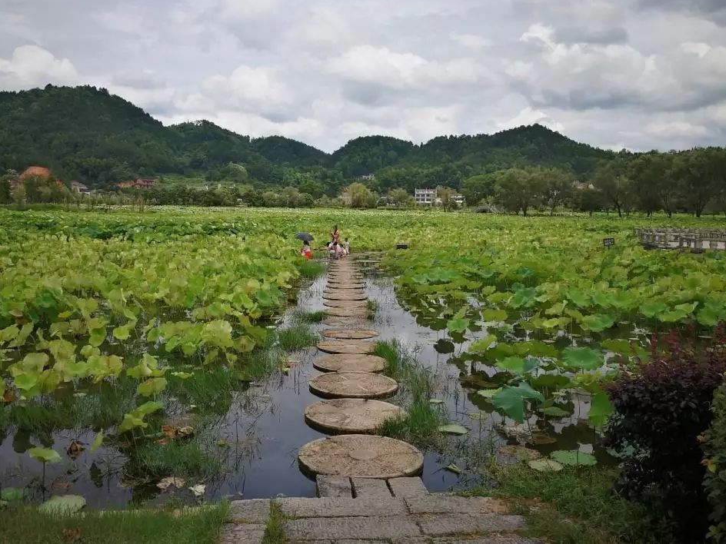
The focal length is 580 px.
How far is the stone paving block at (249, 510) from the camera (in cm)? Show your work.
Opposite edges: (227, 511), (270, 511)
Real size ≈ 18.7 cm
Size in the image = 270 - 227 = 43 px
Depth = focal length · real size / size in the image = 580 · 18.7 / 43 = 252.2 cm
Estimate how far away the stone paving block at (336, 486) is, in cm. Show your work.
Opposite edges: (316, 486), (351, 486)
Real size ≈ 17.8 cm
Size in the image = 351 - 316 = 35 px
Depth = focal length · real size / size in the image = 580 · 17.8 / 35 = 295.0 cm
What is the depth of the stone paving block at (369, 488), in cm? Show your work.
Opposite edges: (353, 488), (389, 488)
Real size ≈ 17.8 cm
Size in the image = 389 - 353 = 36 px
Depth = focal length · real size / size in the image = 580 · 17.8 / 36 = 286.8 cm
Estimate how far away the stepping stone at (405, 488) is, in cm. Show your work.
Opposite edges: (389, 489), (424, 485)
Real size ≈ 17.5 cm
Size in the image = √((424 - 389)² + (489 - 485)²) = 35 px
Depth = focal length · real size / size in the image = 580 · 17.5 / 35 = 290.0 cm
